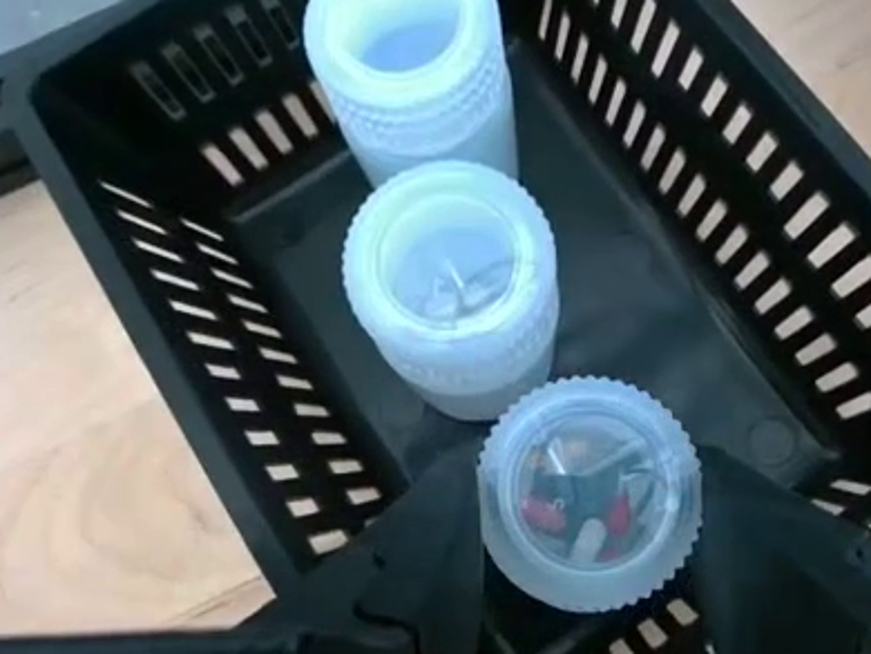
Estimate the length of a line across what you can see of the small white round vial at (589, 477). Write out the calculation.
Physical span ≈ 3.1 cm
Edges: (589, 378), (589, 612)
Span in the image = 612 − 378 = 234 px
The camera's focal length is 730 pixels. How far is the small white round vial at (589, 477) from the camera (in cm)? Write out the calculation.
Distance = focal length × physical span / span in the image = 730 × 3.1 / 234 = 9.7 cm
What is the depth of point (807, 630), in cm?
6.8
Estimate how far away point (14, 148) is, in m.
0.167
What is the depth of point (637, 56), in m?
0.143
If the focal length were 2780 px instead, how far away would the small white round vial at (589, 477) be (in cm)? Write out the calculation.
Distance = focal length × physical span / span in the image = 2780 × 3.1 / 234 = 36.8 cm
